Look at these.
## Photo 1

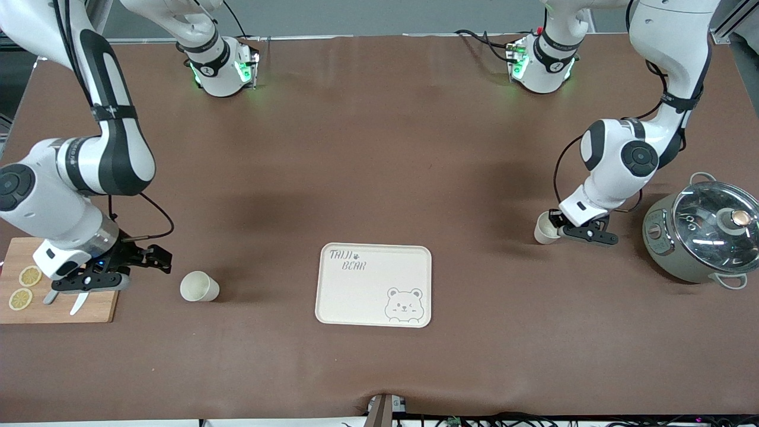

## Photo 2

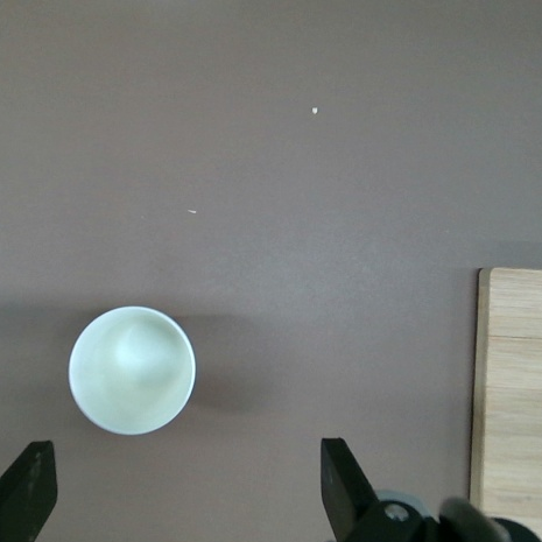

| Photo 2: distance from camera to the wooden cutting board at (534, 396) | 0.33 m |
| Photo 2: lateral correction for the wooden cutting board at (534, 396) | right |
